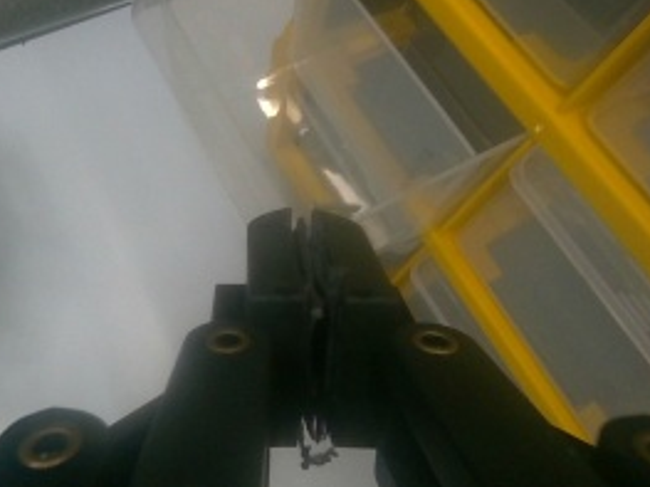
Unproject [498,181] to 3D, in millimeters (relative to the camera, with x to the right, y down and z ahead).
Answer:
(64, -23, 212)

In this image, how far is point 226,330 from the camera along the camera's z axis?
0.073 metres

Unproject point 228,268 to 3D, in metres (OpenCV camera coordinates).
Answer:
(-0.066, 0.017, 0.360)

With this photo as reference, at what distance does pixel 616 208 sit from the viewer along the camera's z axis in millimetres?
172

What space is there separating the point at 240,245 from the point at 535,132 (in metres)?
0.226

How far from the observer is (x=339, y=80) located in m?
0.254

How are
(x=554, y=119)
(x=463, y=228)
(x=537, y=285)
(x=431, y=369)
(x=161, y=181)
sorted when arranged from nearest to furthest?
(x=431, y=369) → (x=554, y=119) → (x=537, y=285) → (x=463, y=228) → (x=161, y=181)

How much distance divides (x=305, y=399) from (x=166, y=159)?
1.083 ft

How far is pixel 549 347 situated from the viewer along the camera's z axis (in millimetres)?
233

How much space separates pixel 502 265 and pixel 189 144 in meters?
0.246

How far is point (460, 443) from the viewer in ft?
0.187

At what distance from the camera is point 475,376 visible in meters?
0.068

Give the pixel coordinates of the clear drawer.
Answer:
[305,117]

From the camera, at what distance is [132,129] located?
0.386m

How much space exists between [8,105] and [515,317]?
371 millimetres

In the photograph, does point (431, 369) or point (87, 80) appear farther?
point (87, 80)

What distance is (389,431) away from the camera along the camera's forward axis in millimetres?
77

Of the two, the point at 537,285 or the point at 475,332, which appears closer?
the point at 537,285
